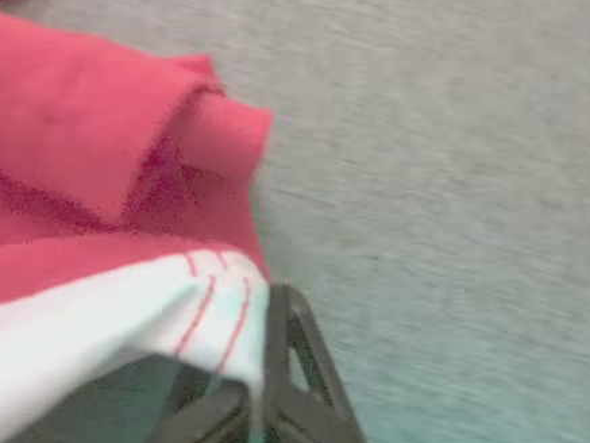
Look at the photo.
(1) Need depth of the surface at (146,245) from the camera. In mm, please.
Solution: 94 millimeters.
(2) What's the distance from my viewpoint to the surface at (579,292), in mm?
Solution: 134 millimeters.
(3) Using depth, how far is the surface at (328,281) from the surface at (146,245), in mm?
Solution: 43 millimeters.
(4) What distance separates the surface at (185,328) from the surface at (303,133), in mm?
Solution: 75 millimeters.
